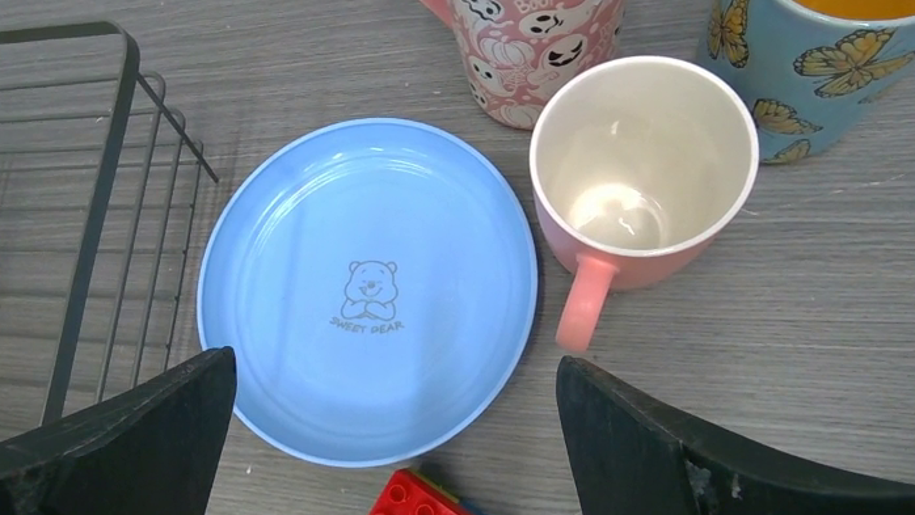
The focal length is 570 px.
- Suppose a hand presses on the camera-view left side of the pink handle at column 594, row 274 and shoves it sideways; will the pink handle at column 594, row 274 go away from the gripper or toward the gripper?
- Away from the gripper.
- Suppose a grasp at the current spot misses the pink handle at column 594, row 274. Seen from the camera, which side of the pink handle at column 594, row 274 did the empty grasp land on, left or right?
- Left.
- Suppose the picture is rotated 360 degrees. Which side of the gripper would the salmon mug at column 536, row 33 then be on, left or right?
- Right.
